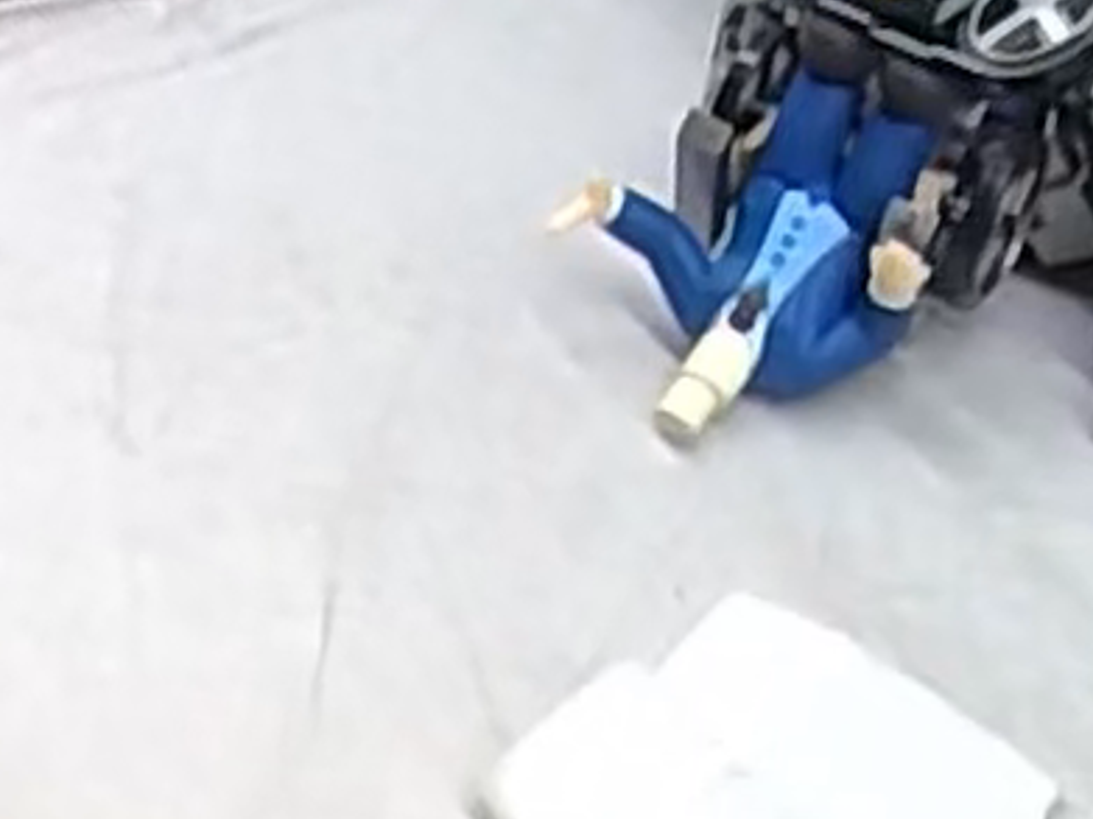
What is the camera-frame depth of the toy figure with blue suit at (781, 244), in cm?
31.6
